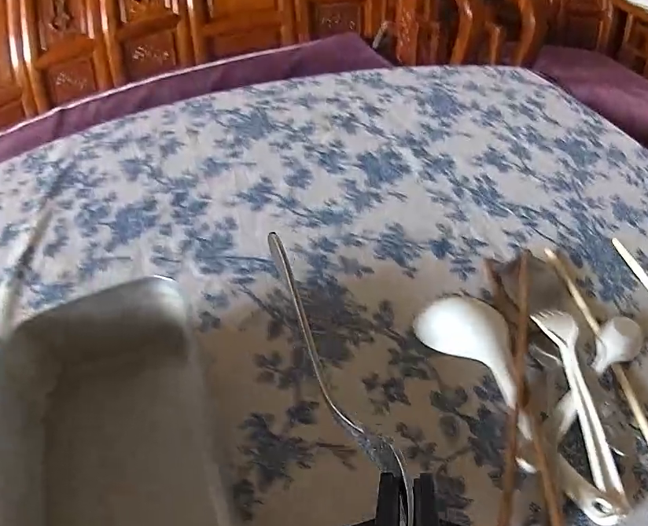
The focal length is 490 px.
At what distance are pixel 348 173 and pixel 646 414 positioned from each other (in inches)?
12.51

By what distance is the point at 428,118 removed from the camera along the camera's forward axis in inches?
21.14

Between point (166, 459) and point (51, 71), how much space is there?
1230mm

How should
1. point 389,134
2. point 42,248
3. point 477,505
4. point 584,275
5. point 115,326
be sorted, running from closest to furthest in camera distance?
point 477,505
point 115,326
point 584,275
point 42,248
point 389,134

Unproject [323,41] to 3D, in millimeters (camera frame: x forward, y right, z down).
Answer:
(1191, -22, -591)

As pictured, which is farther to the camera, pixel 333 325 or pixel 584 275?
pixel 584 275

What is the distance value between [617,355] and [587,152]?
32.4cm

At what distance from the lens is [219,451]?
0.238m

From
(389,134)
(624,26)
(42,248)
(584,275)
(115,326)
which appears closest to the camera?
(115,326)

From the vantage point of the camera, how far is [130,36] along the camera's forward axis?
3.588 feet

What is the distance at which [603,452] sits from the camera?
0.207 meters

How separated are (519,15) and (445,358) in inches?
31.96

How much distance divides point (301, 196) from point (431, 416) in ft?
0.764

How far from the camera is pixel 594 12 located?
1.277m

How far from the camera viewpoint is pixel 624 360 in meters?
0.263

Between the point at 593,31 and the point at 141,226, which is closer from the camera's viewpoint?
the point at 141,226

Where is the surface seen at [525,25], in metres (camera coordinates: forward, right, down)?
(0.761, 0.338, -0.457)

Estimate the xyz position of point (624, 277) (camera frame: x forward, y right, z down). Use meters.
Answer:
(0.324, 0.230, 0.002)

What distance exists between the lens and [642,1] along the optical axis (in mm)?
1264

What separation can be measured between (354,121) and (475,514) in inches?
17.23

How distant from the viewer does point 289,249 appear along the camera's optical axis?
0.360 metres

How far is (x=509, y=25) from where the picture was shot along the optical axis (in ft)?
2.823

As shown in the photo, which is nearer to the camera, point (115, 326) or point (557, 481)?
point (557, 481)
